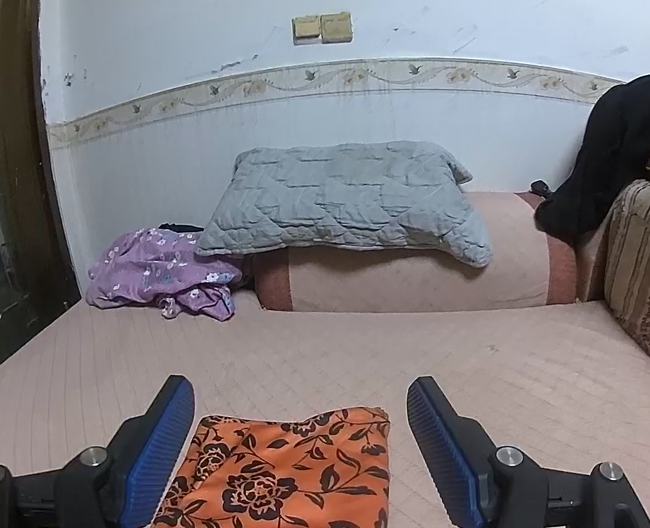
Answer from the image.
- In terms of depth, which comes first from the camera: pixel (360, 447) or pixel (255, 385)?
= pixel (360, 447)
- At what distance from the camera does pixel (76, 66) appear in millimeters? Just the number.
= 1062
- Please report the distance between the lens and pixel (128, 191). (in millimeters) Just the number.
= 1212
